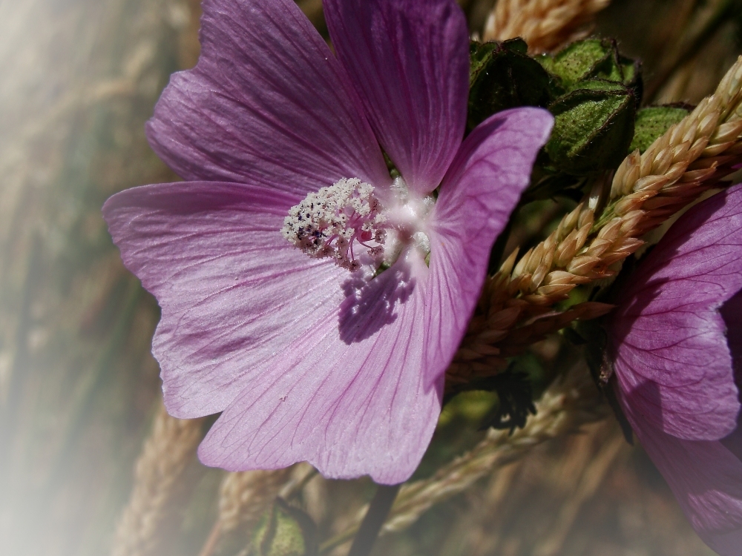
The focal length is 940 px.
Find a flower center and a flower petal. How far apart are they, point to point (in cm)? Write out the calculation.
Flower center: pixel (358, 224), depth: about 10.6 cm
Flower petal: pixel (475, 219), depth: about 8.6 cm
Gap across the image: about 1.1 cm
Depth gap = 10.6 - 8.6 = 2.0 cm
Distance = sqrt(gap across the image^2 + depth gap^2) = sqrt(1.1^2 + 2.0^2) = 2.3 cm
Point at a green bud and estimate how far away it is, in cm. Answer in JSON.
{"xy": [592, 64], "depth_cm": 9.6}
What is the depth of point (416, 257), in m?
0.10
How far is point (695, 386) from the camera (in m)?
0.08
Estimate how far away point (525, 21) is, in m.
0.11
